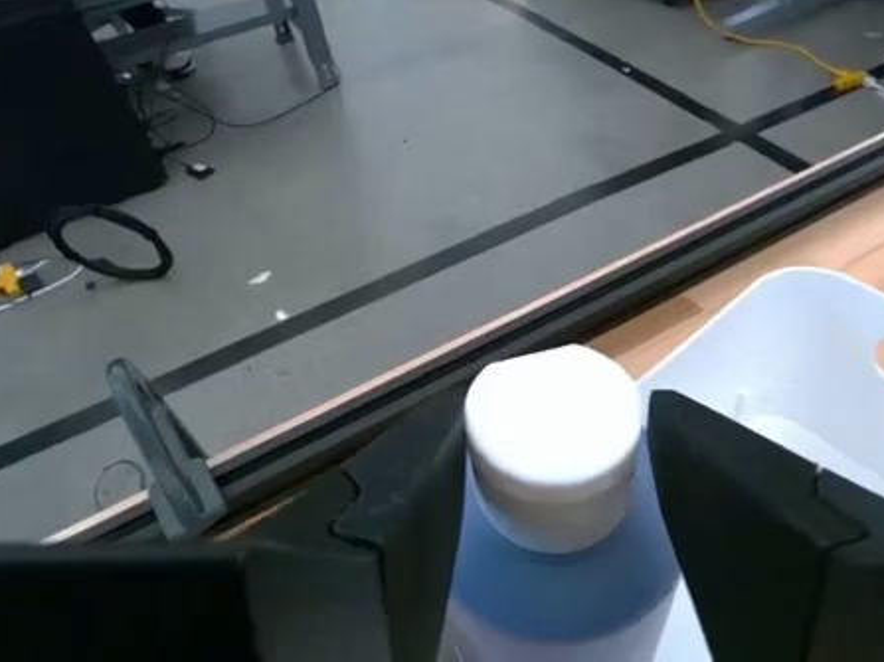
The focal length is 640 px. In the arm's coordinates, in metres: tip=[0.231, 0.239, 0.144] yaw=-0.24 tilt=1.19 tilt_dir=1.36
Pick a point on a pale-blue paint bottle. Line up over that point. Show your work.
Pale-blue paint bottle: pixel (554, 485)
Where the gripper would land: (562, 423)
Gap right in the picture ~ -0.002 m
Gap up in the picture ~ -0.021 m
Picture right, in the arm's axes = (cos(yaw), sin(yaw)) = (cos(-0.24), sin(-0.24)) = (0.971, -0.238)
Picture up, in the arm's axes = (-sin(yaw), cos(yaw)) = (0.238, 0.971)
Move = gap right * picture right + gap up * picture up = -0.002 * (0.971, -0.238) + (-0.021) * (0.238, 0.971) = (-0.007, -0.020) m
Target = tip + move = (0.231, 0.239) + (-0.007, -0.020) = (0.224, 0.219) m
Distance to move = sqrt((-0.007)**2 + (-0.020)**2) = 0.021 m
Lined up to begin with (within 0.02 m)? 0.021 >= 0.02, so no
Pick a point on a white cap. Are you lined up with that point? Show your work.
White cap: pixel (550, 419)
Where the gripper would land: (562, 423)
Gap right in the picture ~ -0.002 m
Gap up in the picture ~ -0.012 m
Picture right, in the arm's axes = (cos(yaw), sin(yaw)) = (cos(-0.24), sin(-0.24)) = (0.971, -0.238)
Picture up, in the arm's axes = (-sin(yaw), cos(yaw)) = (0.238, 0.971)
Move = gap right * picture right + gap up * picture up = -0.002 * (0.971, -0.238) + (-0.012) * (0.238, 0.971) = (-0.005, -0.011) m
Target = tip + move = (0.231, 0.239) + (-0.005, -0.011) = (0.226, 0.228) m
Distance to move = sqrt((-0.005)**2 + (-0.011)**2) = 0.012 m
Lined up (within 0.02 m)? 0.012 < 0.02, so yes
